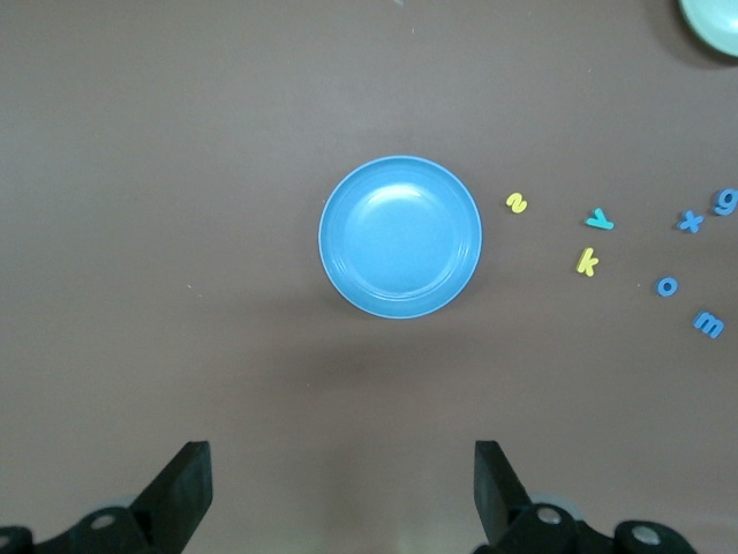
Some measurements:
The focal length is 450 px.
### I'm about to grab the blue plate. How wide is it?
Just about 7.7 inches.

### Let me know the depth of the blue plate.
21.8 inches.

